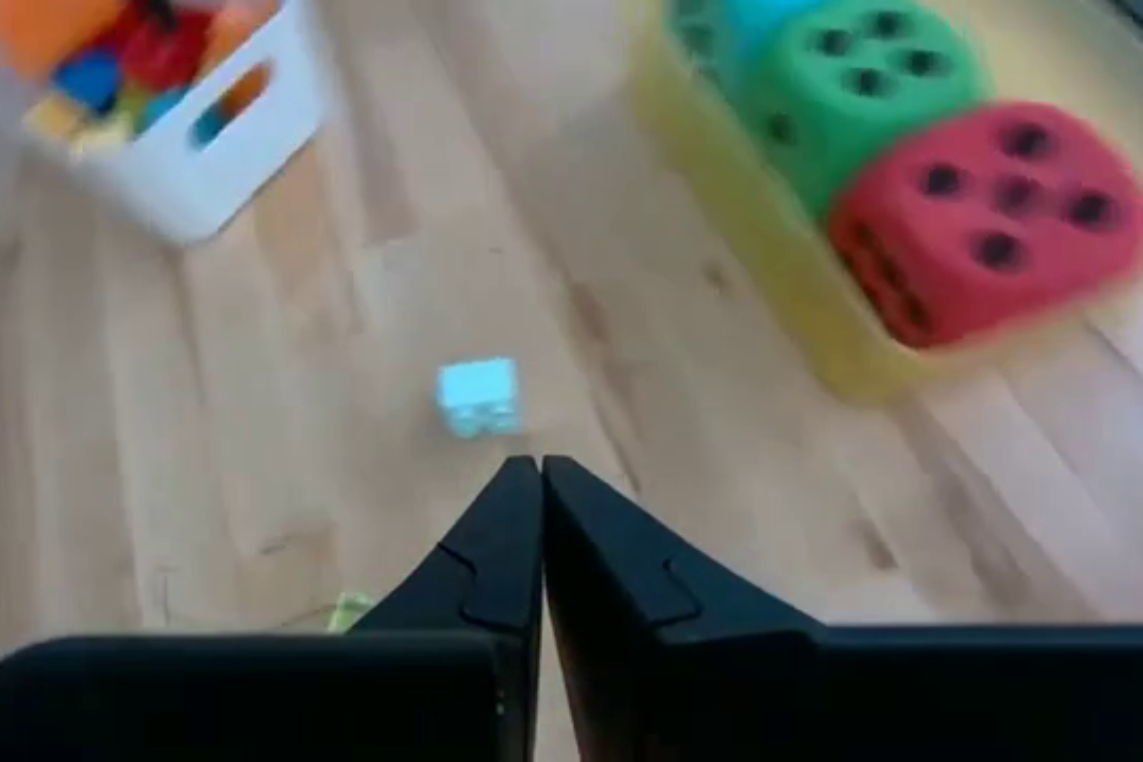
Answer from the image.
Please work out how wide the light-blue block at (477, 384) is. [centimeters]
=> ~3.3 centimeters
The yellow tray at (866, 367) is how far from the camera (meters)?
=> ~0.276 meters
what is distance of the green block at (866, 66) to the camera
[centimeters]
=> ~28.5 centimeters
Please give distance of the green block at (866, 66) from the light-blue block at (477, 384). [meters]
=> ~0.210 meters
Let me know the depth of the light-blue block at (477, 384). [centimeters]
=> ~29.7 centimeters
